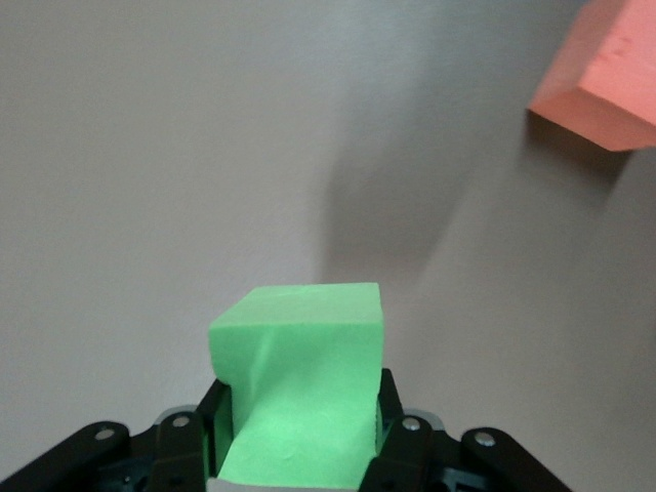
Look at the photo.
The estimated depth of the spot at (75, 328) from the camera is 11 inches.
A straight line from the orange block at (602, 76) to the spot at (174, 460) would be 9 inches long.
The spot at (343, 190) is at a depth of 10 inches.
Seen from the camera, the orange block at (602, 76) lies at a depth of 7 inches.
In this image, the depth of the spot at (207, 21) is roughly 10 inches.
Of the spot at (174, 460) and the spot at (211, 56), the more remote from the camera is the spot at (211, 56).
